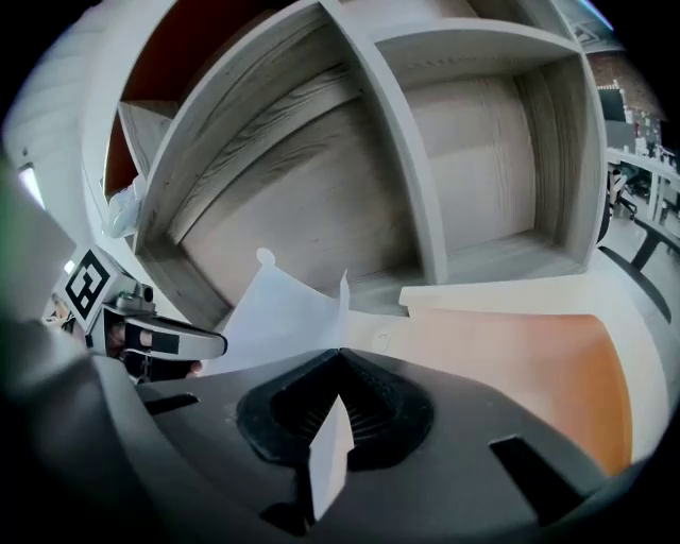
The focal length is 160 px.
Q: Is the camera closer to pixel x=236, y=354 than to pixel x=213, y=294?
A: yes
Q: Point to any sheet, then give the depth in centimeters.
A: x=278, y=315, 18.5 cm
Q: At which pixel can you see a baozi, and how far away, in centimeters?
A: not in this picture
